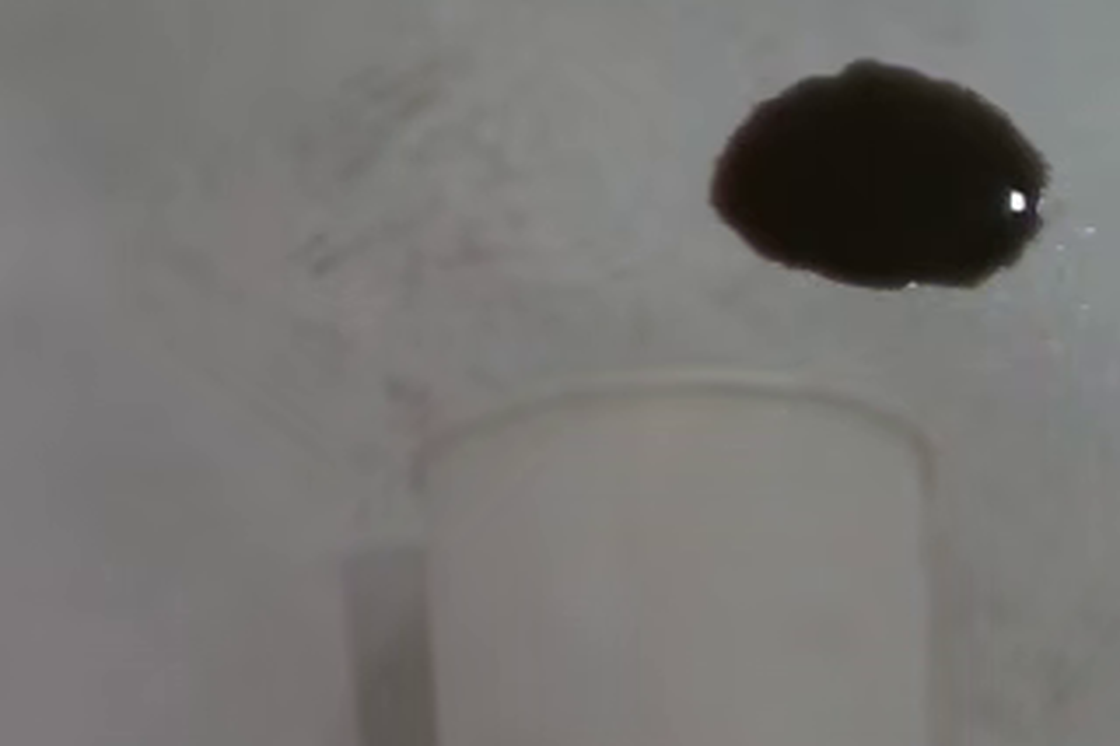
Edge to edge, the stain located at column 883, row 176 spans 5.2cm.
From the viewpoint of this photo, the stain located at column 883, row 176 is 36.8cm away.
